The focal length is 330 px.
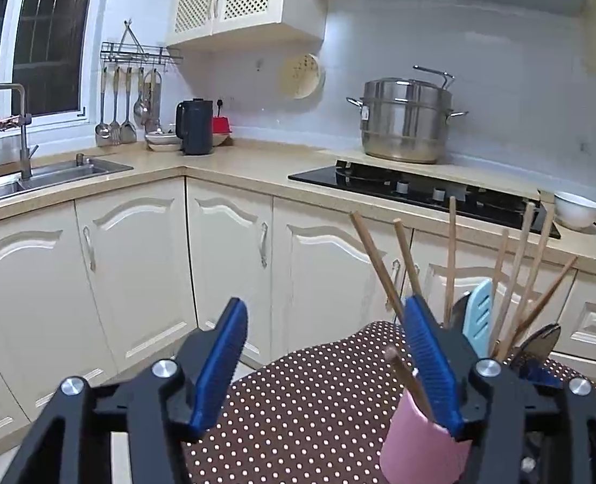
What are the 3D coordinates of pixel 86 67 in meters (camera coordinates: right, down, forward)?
(-0.992, -0.770, 1.137)

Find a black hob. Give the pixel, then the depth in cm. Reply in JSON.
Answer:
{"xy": [419, 191], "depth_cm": 82.3}

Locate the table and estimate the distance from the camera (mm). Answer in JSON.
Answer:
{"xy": [299, 440], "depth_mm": 275}

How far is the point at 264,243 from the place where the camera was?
986mm

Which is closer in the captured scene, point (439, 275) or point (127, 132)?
point (439, 275)

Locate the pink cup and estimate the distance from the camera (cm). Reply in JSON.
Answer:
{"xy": [421, 457], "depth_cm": 19.4}

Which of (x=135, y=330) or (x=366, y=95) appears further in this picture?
(x=135, y=330)

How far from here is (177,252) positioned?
118.0 cm

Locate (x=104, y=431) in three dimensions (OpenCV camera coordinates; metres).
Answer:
(-0.055, 0.053, 0.070)

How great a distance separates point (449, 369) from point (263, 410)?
0.278 metres

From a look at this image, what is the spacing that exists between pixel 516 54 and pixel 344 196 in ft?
2.805

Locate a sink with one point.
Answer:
(21, 186)

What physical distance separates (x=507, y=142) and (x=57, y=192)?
1453 millimetres

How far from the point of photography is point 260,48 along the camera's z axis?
1.436 m

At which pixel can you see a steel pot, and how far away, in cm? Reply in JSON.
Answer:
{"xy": [404, 124], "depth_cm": 85.6}

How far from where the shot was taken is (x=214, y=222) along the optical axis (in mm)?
1090

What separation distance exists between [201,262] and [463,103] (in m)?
1.142

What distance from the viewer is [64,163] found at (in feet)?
3.622

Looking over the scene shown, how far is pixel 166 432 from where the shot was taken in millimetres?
60

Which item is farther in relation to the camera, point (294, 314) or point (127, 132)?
point (127, 132)

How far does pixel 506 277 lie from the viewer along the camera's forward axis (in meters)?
0.621

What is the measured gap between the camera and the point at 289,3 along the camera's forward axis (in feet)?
3.294
